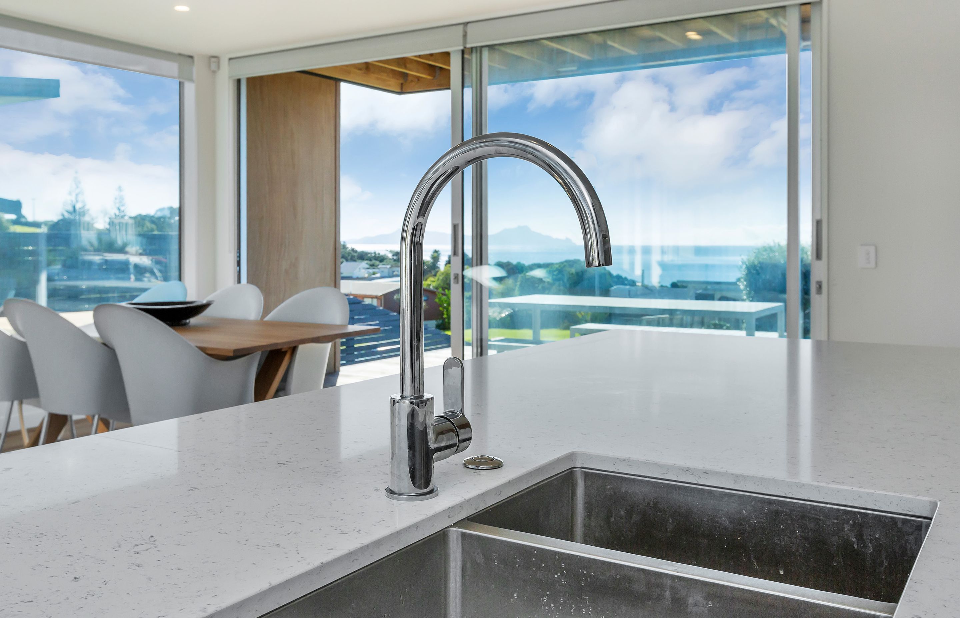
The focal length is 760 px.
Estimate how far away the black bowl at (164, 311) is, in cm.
315.4
